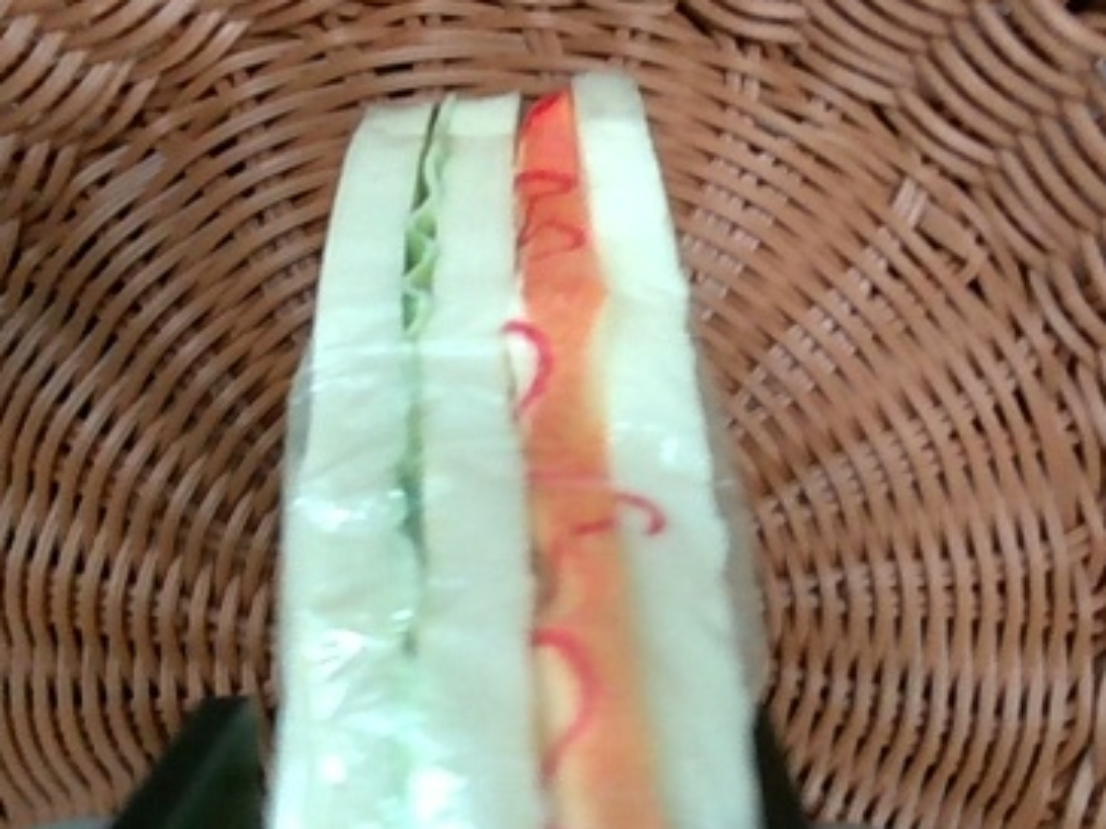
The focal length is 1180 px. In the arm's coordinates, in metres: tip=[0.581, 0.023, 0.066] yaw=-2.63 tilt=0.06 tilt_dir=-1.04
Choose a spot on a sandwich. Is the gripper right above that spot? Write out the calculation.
Sandwich: at (505, 633)
Going straight down, the gripper lands at: (489, 748)
Offset right in the image ≈ 0.004 m
Offset up in the image ≈ 0.024 m
Image right, in the arm's axes = (cos(yaw), sin(yaw)) = (cos(-2.63), sin(-2.63)) = (-0.872, -0.490)
Image up, in the arm's axes = (-sin(yaw), cos(yaw)) = (0.490, -0.872)
Move = offset right * image right + offset up * image up = 0.004 * (-0.872, -0.490) + 0.024 * (0.490, -0.872) = (0.008, -0.023) m
Goal = tip + move = (0.581, 0.023) + (0.008, -0.023) = (0.589, 0.000) m
Distance to move = sqrt(0.008^2 + (-0.023)^2) = 0.024 m
Lined up (within 0.02 m)? 0.024 >= 0.02, so no
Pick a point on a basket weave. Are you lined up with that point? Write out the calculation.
Basket weave: at (1052, 235)
Going straight down, the gripper lands at: (489, 748)
Offset right in the image ≈ 0.094 m
Offset up in the image ≈ 0.070 m
Image right, in the arm's axes = (cos(yaw), sin(yaw)) = (cos(-2.63), sin(-2.63)) = (-0.872, -0.490)
Image up, in the arm's axes = (-sin(yaw), cos(yaw)) = (0.490, -0.872)
Move = offset right * image right + offset up * image up = 0.094 * (-0.872, -0.490) + 0.070 * (0.490, -0.872) = (-0.048, -0.107) m
Goal = tip + move = (0.581, 0.023) + (-0.048, -0.107) = (0.533, -0.084) m
Distance to move = sqrt((-0.048)^2 + (-0.107)^2) = 0.117 m
Lined up (within 0.02 m)? 0.117 >= 0.02, so no
